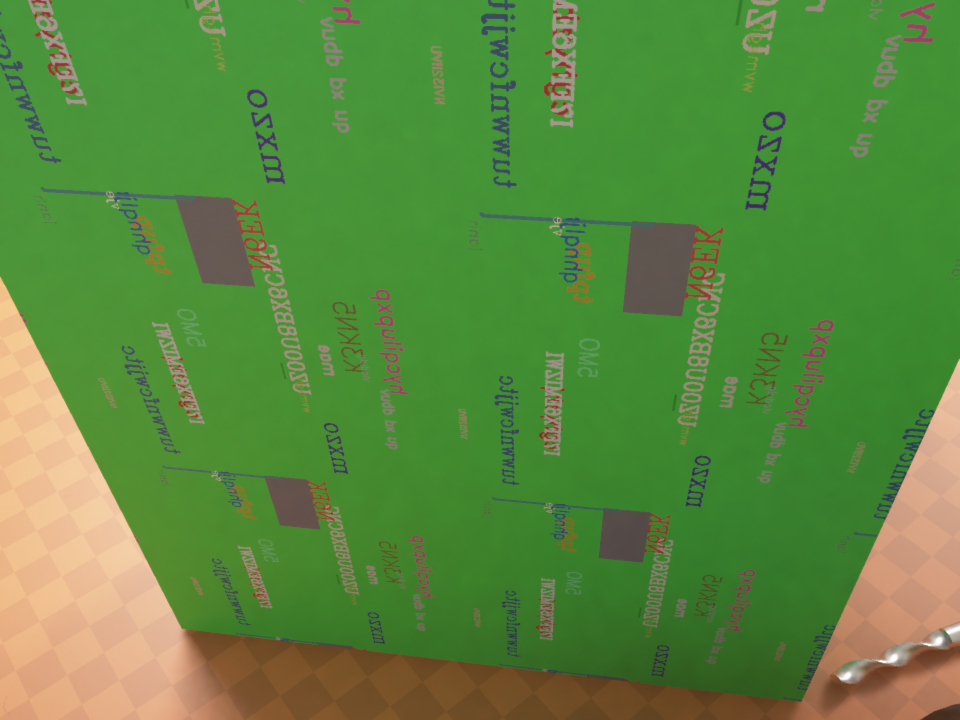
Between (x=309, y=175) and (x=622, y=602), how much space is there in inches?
6.21

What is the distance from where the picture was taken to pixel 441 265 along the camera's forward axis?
0.626 feet

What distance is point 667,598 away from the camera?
0.873 feet

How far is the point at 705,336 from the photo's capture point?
194 mm

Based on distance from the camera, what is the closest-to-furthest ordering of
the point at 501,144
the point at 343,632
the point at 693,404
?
1. the point at 501,144
2. the point at 693,404
3. the point at 343,632

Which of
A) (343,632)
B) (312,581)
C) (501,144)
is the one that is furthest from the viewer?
(343,632)

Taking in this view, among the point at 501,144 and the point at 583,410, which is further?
the point at 583,410

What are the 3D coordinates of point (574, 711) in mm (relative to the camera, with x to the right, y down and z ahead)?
(30, 112, 299)

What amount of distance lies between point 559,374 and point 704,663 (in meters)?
0.132

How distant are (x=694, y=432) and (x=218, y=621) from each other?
184mm

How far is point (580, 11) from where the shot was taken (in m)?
0.149

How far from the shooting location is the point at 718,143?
0.162 metres

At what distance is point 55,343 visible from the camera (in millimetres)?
226

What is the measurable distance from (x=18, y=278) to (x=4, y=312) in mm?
264

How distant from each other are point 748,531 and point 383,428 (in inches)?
3.79

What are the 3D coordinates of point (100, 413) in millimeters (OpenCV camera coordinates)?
(-98, 14, 243)

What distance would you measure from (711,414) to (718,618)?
0.087 metres

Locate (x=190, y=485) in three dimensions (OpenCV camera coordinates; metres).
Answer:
(-0.080, 0.035, 0.260)

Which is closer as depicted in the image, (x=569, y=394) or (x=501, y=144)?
(x=501, y=144)

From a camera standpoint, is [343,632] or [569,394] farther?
[343,632]

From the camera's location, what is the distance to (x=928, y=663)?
306 mm

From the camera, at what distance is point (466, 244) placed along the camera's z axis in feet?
0.611

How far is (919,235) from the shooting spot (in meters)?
0.170
